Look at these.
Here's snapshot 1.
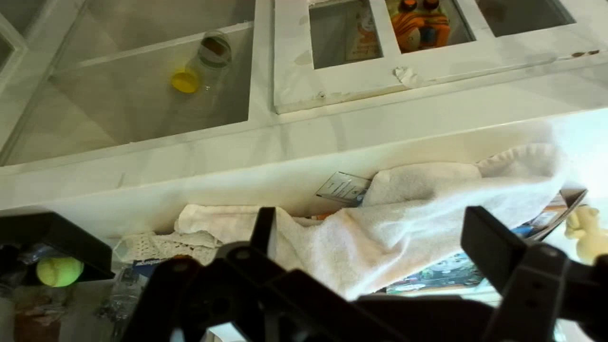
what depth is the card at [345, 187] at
46.2cm
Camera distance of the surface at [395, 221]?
41.8cm
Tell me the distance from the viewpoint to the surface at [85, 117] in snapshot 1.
84.5cm
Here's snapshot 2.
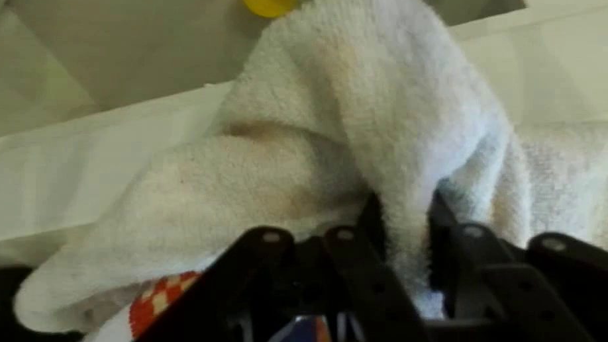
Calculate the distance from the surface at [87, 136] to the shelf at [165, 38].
38.0cm
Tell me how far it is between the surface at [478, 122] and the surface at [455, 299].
5.1cm
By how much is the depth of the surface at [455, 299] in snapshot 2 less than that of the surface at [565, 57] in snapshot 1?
29.3cm
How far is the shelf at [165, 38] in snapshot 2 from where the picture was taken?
59.9cm
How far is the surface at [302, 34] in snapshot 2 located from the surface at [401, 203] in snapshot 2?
6.0cm
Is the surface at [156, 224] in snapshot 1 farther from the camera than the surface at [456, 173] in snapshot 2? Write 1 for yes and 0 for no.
1
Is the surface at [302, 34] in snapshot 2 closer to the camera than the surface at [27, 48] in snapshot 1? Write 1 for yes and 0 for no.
1
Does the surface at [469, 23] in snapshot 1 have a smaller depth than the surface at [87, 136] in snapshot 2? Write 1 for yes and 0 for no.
0
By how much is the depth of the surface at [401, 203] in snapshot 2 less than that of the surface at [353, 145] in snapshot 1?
26.6cm
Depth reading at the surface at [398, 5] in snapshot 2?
14.5cm
